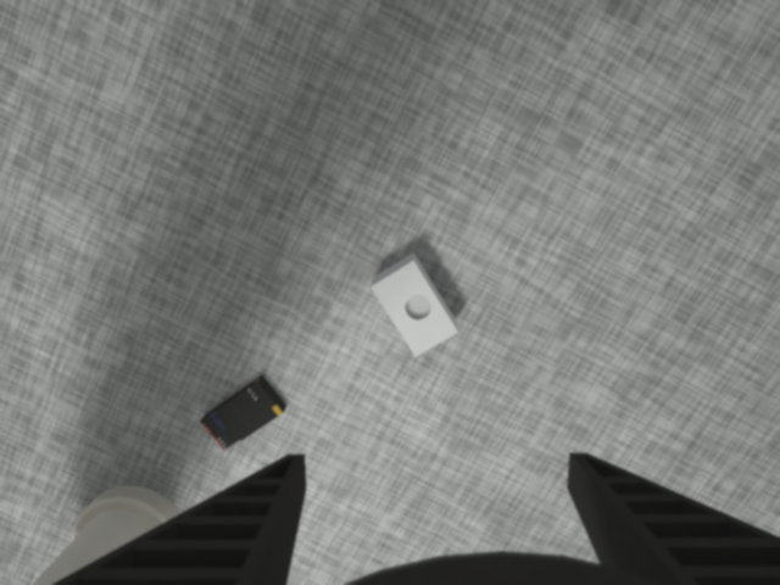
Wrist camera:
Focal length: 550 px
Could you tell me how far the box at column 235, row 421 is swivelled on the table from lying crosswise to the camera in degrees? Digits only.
35
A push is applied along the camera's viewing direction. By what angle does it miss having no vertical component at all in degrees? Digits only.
77
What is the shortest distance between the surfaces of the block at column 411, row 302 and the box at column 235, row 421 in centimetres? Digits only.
11.8
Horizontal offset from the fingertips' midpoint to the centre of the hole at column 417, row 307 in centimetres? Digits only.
2.7
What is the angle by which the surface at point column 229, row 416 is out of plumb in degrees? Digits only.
90
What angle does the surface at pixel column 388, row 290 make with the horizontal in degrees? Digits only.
0
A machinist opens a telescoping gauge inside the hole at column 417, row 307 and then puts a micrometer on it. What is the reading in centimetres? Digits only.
1.8
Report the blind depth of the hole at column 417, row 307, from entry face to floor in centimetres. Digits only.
0.7
